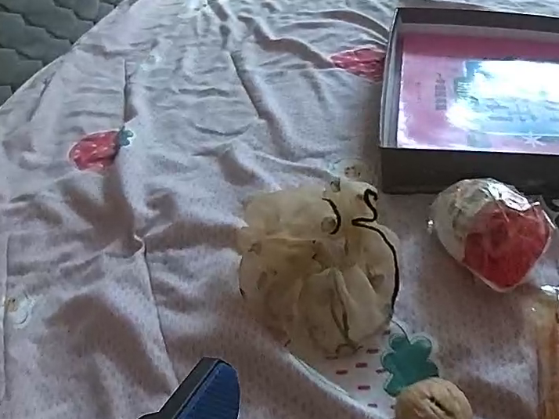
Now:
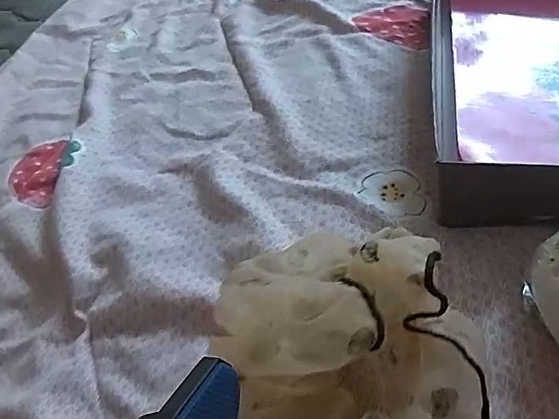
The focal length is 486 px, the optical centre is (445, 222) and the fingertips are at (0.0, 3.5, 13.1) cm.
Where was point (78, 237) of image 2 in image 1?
[137, 190]
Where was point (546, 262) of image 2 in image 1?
[440, 200]
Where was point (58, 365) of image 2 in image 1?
[120, 268]
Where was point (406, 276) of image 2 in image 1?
[354, 195]
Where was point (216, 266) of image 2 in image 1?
[237, 209]
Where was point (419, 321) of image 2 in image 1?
[361, 221]
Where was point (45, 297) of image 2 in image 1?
[107, 230]
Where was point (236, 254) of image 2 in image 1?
[250, 200]
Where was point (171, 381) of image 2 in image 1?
[205, 272]
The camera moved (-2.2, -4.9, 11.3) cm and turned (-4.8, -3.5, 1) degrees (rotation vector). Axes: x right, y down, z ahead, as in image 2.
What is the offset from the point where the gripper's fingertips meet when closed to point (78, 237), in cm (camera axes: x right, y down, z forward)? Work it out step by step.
Same point in image 1: (137, 190)
Lens distortion: too large to triangulate
Depth ~ 18.3 cm
Right of the camera ~ -17.6 cm
Down from the camera ~ 0.7 cm
Offset = (right, down, depth) - fingertips = (-17.6, 0.7, 18.3) - (0.0, 3.5, 13.1) = (-17.6, -2.8, 5.2) cm
Is that point where the fingertips would close? no
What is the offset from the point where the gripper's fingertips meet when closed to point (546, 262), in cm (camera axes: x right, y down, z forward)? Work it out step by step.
Same point in image 1: (440, 200)
Lens distortion: small
Corrected for the turn = (440, 200) rotated by (4.8, 3.5, -1) degrees = (469, 159)
Shift in y = 159 - 262 = -103 px
Pixels from centre = 159 - 222 = -63 px
Depth = (focal length * move down - pixels from centre * move ahead) / shift = (486 * (-4.9) - (-63) * 11.3) / (-103) = (-2381.4 - (-711.9)) / (-103) = -1669.5 / (-103) = 16.2 cm
Right of the camera = (x - centre x) * depth / focal length = (546 - 445) * 16.2 / 486 = 3.4 cm
Down from the camera = (y - centre y) * depth / focal length = (262 - 222) * 16.2 / 486 = 1.3 cm
Offset = (right, down, depth) - fingertips = (3.4, 1.3, 16.2) - (0.0, 3.5, 13.1) = (3.4, -2.2, 3.1) cm
Is that point where the fingertips would close? no
